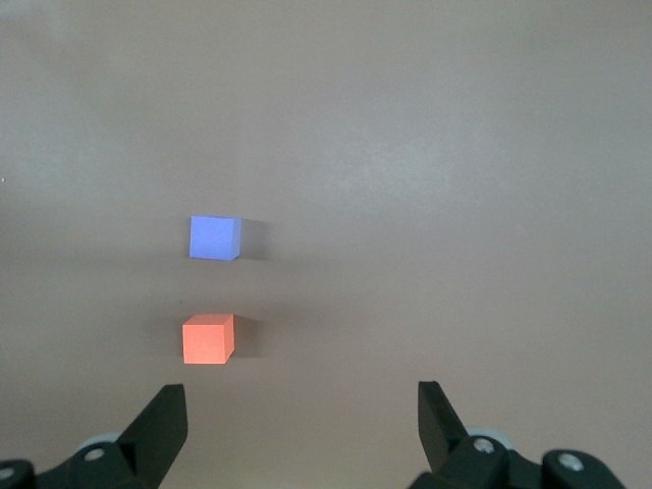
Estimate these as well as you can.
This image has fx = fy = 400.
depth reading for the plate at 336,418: No plate visible.
the orange block at 208,338 camera distance: 58 cm.
pixel of the purple block: 216,236
